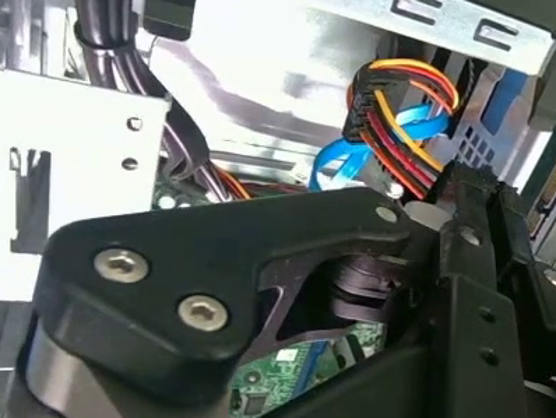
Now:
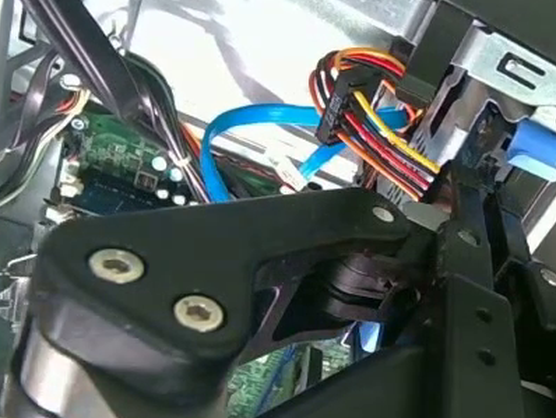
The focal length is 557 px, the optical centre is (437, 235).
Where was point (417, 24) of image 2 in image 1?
[546, 61]
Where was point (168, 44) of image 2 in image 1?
hidden
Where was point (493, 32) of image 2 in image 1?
out of view
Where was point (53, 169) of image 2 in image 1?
hidden
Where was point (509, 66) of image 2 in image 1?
out of view
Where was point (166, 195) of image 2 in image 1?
hidden
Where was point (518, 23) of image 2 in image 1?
out of view
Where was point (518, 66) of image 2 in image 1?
out of view
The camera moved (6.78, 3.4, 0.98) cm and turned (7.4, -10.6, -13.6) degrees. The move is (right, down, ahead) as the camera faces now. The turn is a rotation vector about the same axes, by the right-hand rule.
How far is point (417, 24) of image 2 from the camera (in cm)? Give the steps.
In image 1: (546, 61)
Lens distortion: small
Without the rotation = (546, 61) rotated by (-7.4, 10.6, 13.6) degrees = (684, 172)
Disparity in x = 684 - 417 = 267 px
Pixels from centre = 684 - 437 = 247 px
Depth = (focal length * move right - pixels from centre * move ahead) / disparity = (557 * 6.78 - 247 * 0.98) / 267 = (3776.46 - 242.06) / 267 = 3534.4 / 267 = 13.2 cm
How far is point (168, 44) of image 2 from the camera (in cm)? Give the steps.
In image 1: hidden, so can't triangulate
Depth: about 28.9 cm
